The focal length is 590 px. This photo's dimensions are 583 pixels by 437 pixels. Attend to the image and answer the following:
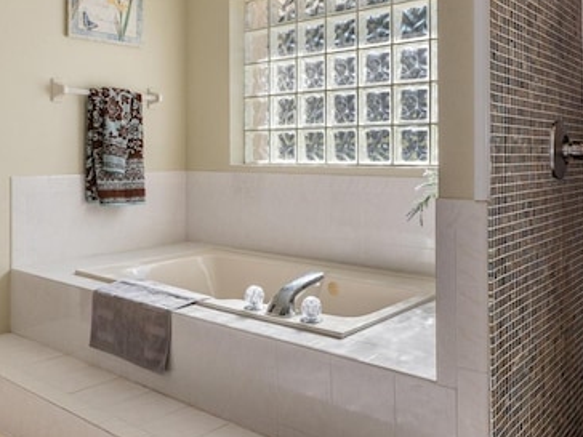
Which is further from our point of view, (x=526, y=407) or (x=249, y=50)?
(x=249, y=50)

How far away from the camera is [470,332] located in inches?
59.9

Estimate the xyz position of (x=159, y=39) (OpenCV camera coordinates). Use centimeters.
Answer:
(-83, -112, 361)

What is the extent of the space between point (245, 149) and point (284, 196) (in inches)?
19.9

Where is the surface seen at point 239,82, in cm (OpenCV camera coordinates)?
(-32, -84, 360)

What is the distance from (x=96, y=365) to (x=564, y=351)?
5.86 ft

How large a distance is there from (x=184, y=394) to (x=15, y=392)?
74cm

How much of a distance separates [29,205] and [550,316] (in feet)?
8.15

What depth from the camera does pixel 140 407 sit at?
7.03 ft

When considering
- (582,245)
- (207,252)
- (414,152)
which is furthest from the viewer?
(207,252)

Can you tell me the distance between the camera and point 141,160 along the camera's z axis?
3.43 metres

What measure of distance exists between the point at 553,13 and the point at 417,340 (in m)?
1.11

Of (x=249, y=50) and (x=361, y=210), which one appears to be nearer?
(x=361, y=210)

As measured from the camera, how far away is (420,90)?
2.86m

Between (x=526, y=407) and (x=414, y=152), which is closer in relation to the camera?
(x=526, y=407)

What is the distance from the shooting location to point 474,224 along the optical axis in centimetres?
150

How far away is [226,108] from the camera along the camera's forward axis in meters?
3.57

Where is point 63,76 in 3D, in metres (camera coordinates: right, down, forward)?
(-1.24, -0.78, 3.13)

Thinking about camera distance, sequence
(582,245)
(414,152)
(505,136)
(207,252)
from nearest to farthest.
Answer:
(505,136), (582,245), (414,152), (207,252)

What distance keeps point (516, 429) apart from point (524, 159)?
73cm

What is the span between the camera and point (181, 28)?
3.75m

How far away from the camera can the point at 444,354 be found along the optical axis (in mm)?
1569

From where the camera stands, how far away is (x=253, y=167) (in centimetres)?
349
